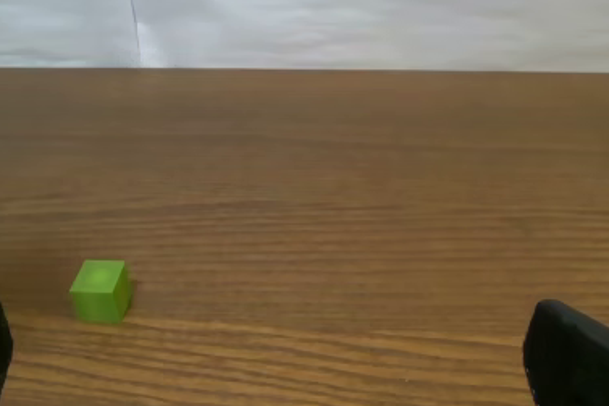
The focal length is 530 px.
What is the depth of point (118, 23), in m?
0.63
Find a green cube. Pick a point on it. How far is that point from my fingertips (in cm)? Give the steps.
Where the fingertips would meet: at (265, 326), depth ≈ 9.9 cm
Green cube: at (99, 290), depth ≈ 31.0 cm
Forward = object depth - fingertip depth = 31.0 - 9.9 = 21.1 cm
Right of the fingertips ≈ -9.7 cm
Down from the fingertips ≈ 4.3 cm
Distance = sqrt(forward^2 + right^2 + down^2) = sqrt(21.1^2 + (-9.7)^2 + 4.3^2) = 23.6 cm
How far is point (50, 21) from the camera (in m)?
0.64
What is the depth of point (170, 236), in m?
0.39
